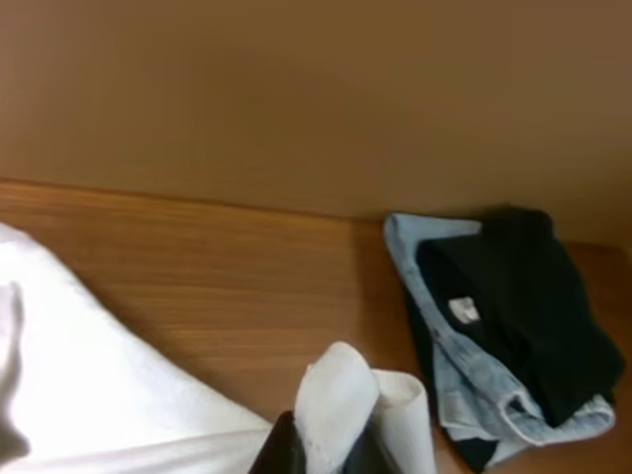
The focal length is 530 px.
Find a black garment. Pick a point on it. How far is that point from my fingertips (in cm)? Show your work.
Where the fingertips would meet: pixel (323, 437), depth: about 9.5 cm
Black garment: pixel (507, 266), depth: about 59.2 cm
Ahead = object depth - fingertip depth = 59.2 - 9.5 = 49.7 cm
Right of the fingertips: about 20.1 cm
Down from the fingertips: about -1.6 cm
Straight-line distance = sqrt(ahead^2 + right^2 + down^2) = sqrt(49.7^2 + 20.1^2 + (-1.6)^2) = 53.6 cm
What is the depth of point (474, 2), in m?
0.34
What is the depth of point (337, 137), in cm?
47.6
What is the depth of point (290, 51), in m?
0.37
